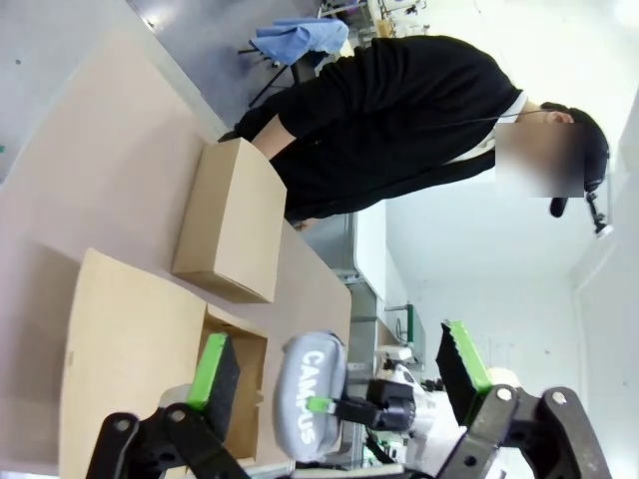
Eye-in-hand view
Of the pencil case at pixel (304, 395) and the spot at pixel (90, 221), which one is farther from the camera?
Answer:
the pencil case at pixel (304, 395)
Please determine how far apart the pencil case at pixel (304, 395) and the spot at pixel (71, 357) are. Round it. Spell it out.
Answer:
thirty-three centimetres
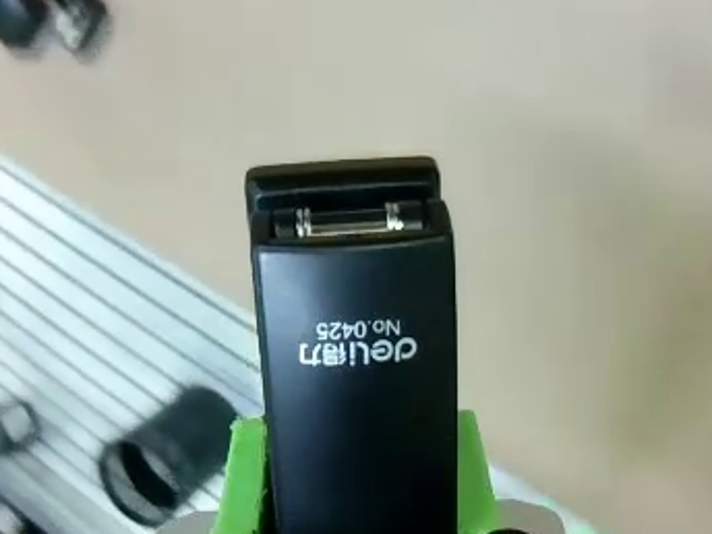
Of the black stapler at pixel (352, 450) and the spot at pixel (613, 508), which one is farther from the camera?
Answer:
the spot at pixel (613, 508)
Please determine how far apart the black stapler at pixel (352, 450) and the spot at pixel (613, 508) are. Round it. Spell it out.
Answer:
twenty-eight centimetres
